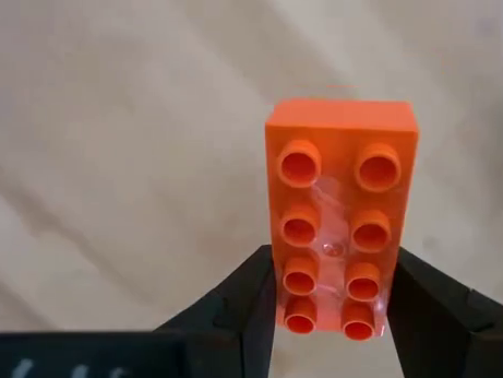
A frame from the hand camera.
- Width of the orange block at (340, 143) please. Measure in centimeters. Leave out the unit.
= 3.0
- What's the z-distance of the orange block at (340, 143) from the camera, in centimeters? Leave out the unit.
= 7.2
